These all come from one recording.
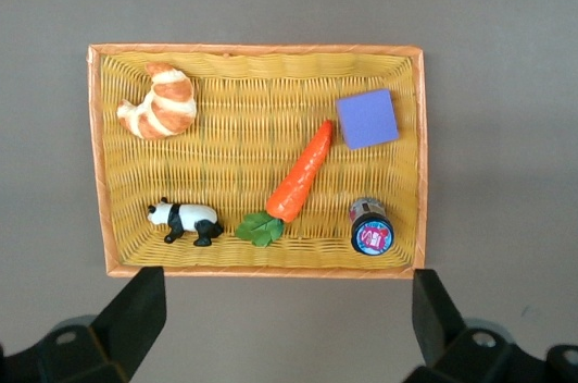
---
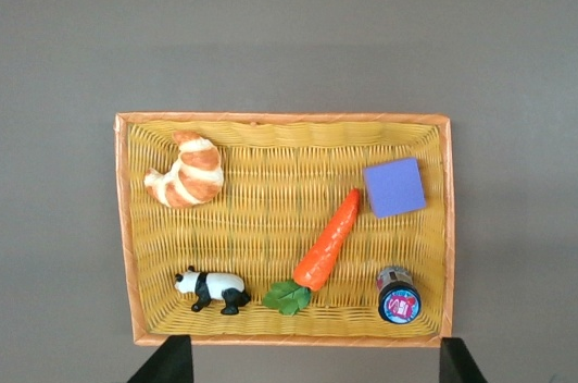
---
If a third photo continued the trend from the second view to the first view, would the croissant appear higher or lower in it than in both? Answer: higher
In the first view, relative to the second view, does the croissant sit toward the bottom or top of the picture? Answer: top
